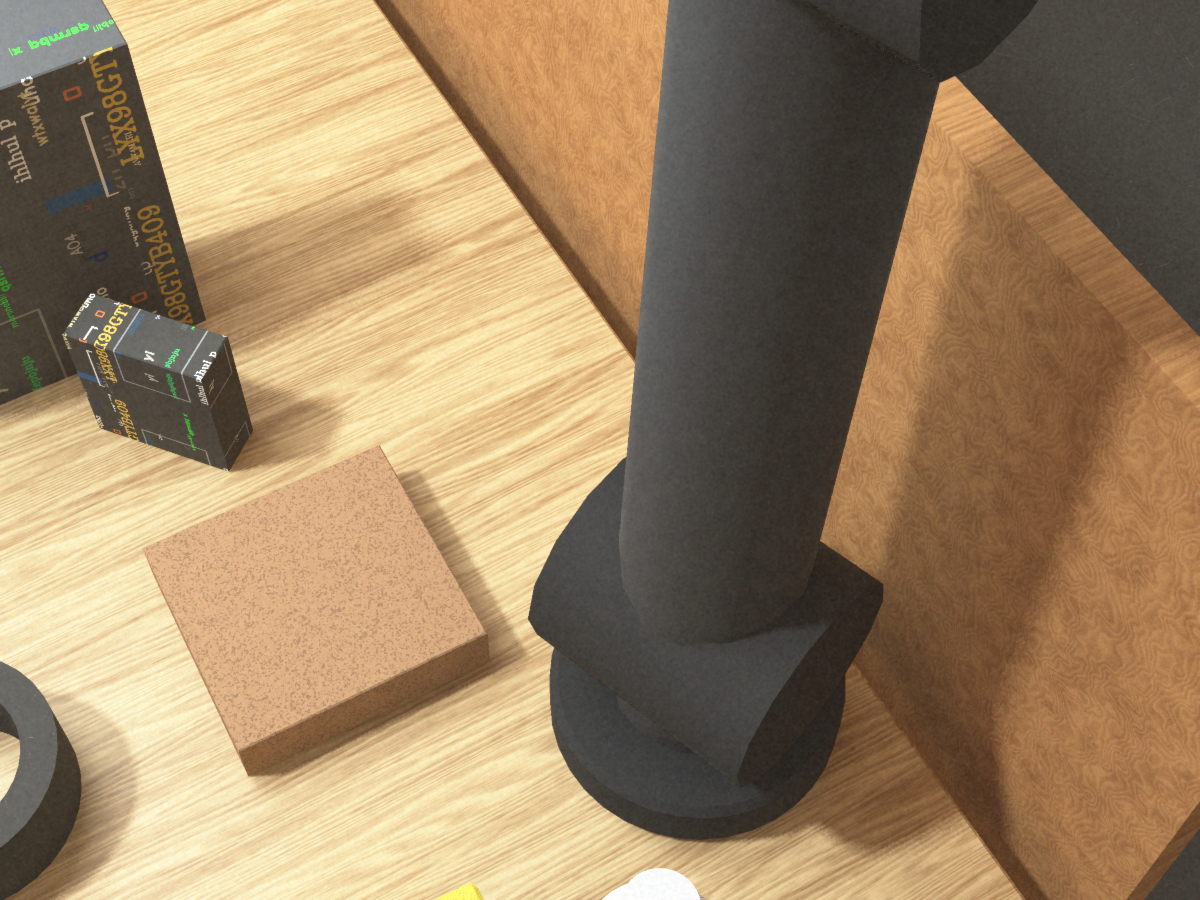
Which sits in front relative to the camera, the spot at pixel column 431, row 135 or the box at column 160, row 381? the box at column 160, row 381
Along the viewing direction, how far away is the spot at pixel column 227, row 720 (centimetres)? 85.6 centimeters
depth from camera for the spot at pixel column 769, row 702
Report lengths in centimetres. 74.4 centimeters
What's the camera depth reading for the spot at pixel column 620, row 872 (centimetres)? 84.9 centimeters
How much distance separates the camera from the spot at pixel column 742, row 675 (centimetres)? 74.8 centimeters
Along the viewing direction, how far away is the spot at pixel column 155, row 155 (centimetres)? 90.5 centimeters
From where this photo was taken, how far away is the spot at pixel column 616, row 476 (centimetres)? 78.8 centimeters
